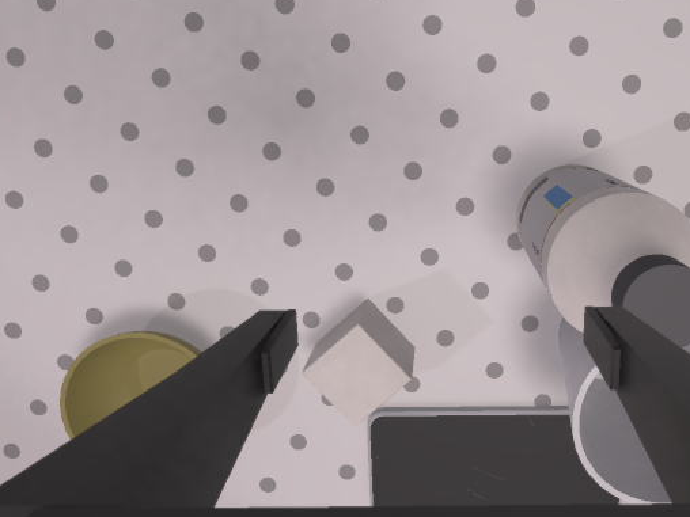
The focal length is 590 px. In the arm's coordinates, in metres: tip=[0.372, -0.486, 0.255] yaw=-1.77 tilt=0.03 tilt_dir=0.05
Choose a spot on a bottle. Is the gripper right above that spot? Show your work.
Bottle: at (614, 251)
Where the gripper would land: (441, 201)
Offset right in the picture ≈ 0.064 m
Offset up in the picture ≈ 0.002 m
Picture right, in the arm's axes = (cos(yaw), sin(yaw)) = (cos(-1.77), sin(-1.77)) = (-0.198, -0.980)
Picture up, in the arm's axes = (-sin(yaw), cos(yaw)) = (0.980, -0.198)
Move = offset right × picture right + offset up × picture up = 0.064 × (-0.198, -0.980) + 0.002 × (0.980, -0.198) = (-0.011, -0.063) m
Target = tip + move = (0.372, -0.486) + (-0.011, -0.063) = (0.361, -0.549) m
Distance to move = √((-0.011)² + (-0.063)²) = 0.064 m
Lined up (within 0.02 m)? 0.064 ≥ 0.02, so no
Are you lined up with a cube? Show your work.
Cube: at (360, 362)
Where the gripper would land: (441, 201)
Offset right in the picture ≈ -0.044 m
Offset up in the picture ≈ -0.079 m
Picture right, in the arm's axes = (cos(yaw), sin(yaw)) = (cos(-1.77), sin(-1.77)) = (-0.198, -0.980)
Picture up, in the arm's axes = (-sin(yaw), cos(yaw)) = (0.980, -0.198)
Move = offset right × picture right + offset up × picture up = -0.044 × (-0.198, -0.980) + (-0.079) × (0.980, -0.198) = (-0.069, 0.059) m
Target = tip + move = (0.372, -0.486) + (-0.069, 0.059) = (0.303, -0.427) m
Distance to move = √((-0.069)² + 0.059²) = 0.091 m
Lined up (within 0.02 m)? 0.091 ≥ 0.02, so no
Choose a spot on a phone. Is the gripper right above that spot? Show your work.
Phone: at (477, 457)
Where the gripper would land: (441, 201)
Offset right in the picture ≈ 0.020 m
Offset up in the picture ≈ -0.158 m
Picture right, in the arm's axes = (cos(yaw), sin(yaw)) = (cos(-1.77), sin(-1.77)) = (-0.198, -0.980)
Picture up, in the arm's axes = (-sin(yaw), cos(yaw)) = (0.980, -0.198)
Move = offset right × picture right + offset up × picture up = 0.020 × (-0.198, -0.980) + (-0.158) × (0.980, -0.198) = (-0.159, 0.012) m
Target = tip + move = (0.372, -0.486) + (-0.159, 0.012) = (0.213, -0.474) m
Distance to move = √((-0.159)² + 0.012²) = 0.159 m
Lined up (within 0.02 m)? 0.159 ≥ 0.02, so no
